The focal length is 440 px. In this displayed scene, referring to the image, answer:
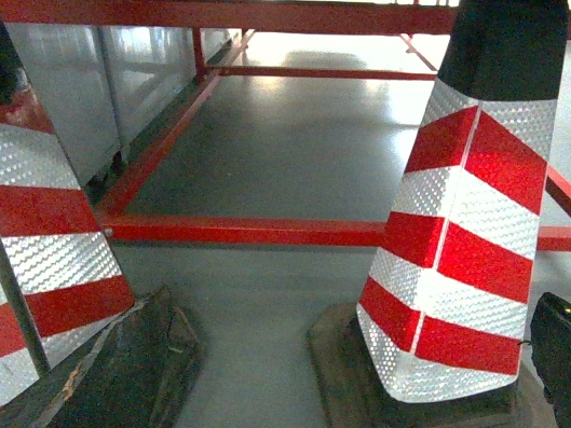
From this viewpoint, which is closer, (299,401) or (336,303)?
(299,401)

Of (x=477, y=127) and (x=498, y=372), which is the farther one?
(x=498, y=372)

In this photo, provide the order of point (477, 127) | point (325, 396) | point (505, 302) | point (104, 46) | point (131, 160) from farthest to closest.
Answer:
point (131, 160) > point (104, 46) > point (325, 396) > point (505, 302) > point (477, 127)

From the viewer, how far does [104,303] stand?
60.9cm

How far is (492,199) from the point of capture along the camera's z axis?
0.475 m

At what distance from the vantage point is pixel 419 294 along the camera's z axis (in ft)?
1.750

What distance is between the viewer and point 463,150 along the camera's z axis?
45.4 cm

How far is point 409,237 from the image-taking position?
0.562 metres

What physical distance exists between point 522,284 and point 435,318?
117 millimetres

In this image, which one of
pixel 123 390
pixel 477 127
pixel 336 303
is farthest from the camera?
pixel 336 303

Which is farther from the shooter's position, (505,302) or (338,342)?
(338,342)

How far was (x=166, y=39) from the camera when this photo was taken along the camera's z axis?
1711 millimetres

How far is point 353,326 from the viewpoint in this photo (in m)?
0.760

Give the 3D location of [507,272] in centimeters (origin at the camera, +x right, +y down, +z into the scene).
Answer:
(27.1, 7.1, 51.5)

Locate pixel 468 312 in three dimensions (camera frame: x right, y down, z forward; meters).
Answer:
(0.230, 0.124, 0.533)

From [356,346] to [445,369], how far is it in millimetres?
186

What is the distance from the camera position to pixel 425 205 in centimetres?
51.9

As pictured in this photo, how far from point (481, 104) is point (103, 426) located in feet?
1.486

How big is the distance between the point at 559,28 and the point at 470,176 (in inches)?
6.53

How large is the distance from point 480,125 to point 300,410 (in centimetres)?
51.5

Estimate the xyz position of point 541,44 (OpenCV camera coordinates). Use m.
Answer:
(0.252, -0.168, 0.413)

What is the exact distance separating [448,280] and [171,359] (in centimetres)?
41.7

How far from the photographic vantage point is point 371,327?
673 mm
